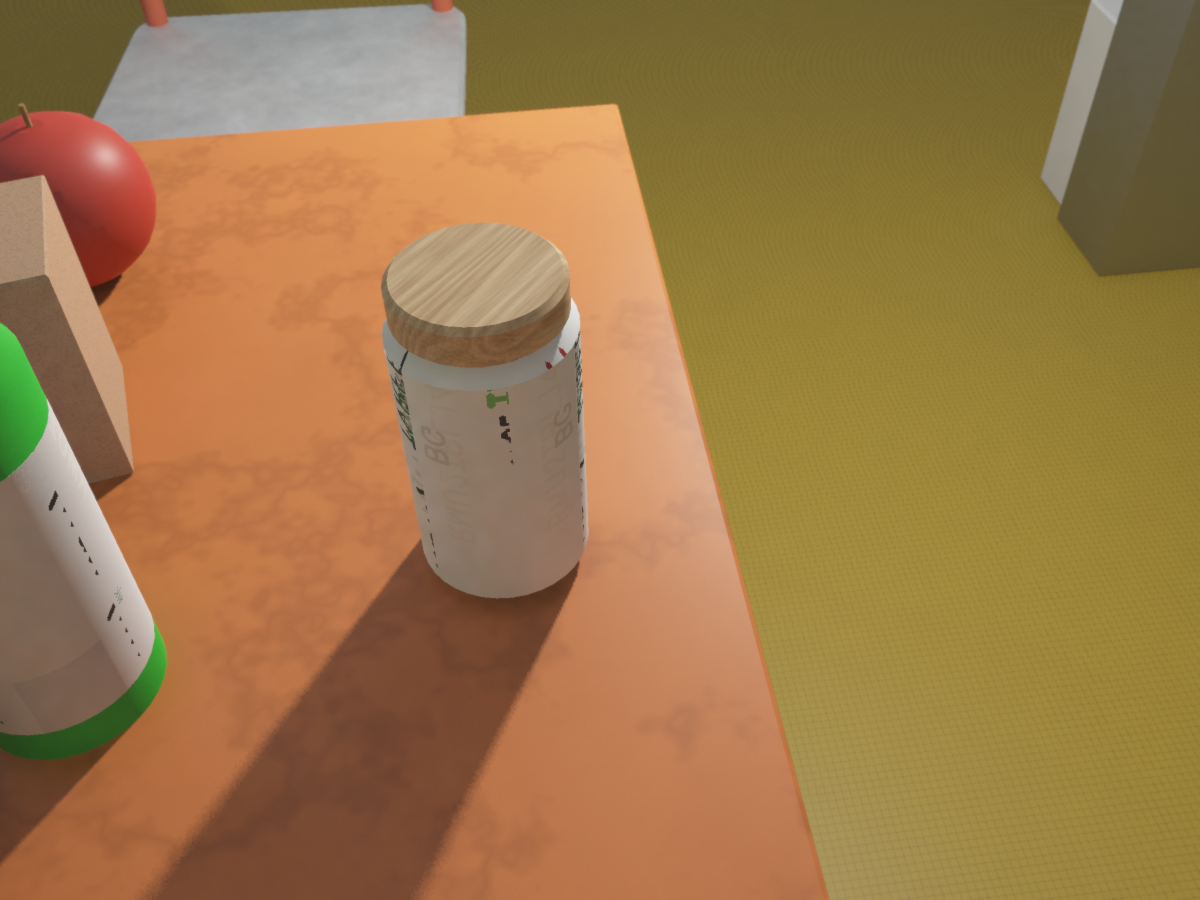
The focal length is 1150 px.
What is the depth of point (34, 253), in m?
0.399
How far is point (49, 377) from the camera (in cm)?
41.6
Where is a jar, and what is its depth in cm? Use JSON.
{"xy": [489, 405], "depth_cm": 33.9}
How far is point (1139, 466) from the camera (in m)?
1.555
